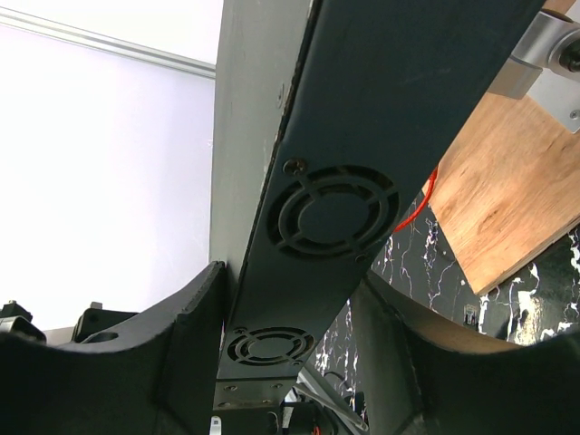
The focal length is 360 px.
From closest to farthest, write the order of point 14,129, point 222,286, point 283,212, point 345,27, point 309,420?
point 345,27 → point 283,212 → point 222,286 → point 309,420 → point 14,129

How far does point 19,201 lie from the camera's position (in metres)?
0.821

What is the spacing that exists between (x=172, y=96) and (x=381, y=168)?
957 millimetres

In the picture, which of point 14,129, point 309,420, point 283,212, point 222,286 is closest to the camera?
point 283,212

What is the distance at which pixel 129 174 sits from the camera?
2.949ft

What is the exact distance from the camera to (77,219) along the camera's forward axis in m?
0.861

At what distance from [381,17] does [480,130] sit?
409 millimetres

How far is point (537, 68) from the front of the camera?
0.961 ft

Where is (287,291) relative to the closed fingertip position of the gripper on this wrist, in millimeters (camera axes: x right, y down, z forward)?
(0, 4, -29)

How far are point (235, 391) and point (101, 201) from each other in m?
0.843

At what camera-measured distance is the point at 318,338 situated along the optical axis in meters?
0.151

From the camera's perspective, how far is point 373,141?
0.080 metres

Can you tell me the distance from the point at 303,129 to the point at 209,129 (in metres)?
0.939

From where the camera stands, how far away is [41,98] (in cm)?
83.2

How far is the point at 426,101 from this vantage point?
0.244 ft

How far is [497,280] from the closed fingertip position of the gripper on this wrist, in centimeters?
30.8

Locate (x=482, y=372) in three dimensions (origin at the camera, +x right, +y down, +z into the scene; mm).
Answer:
(26, 21, 48)

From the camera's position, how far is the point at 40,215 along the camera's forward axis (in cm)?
83.4

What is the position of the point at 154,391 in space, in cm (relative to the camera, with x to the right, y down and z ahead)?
(-2.7, 3.3, 6.8)

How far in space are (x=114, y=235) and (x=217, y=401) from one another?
32.24 inches

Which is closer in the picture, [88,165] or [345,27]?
[345,27]

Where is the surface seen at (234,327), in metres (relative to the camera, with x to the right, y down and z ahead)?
(-0.022, 0.040, 0.133)

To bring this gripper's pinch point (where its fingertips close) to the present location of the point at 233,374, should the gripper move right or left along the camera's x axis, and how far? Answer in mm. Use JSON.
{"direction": "left", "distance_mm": 26}

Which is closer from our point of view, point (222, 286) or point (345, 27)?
point (345, 27)

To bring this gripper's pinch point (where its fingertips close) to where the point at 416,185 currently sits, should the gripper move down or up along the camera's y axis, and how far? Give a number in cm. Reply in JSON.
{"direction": "up", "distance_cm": 2.9}

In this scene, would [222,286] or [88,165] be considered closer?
[222,286]

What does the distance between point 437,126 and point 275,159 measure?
37 millimetres
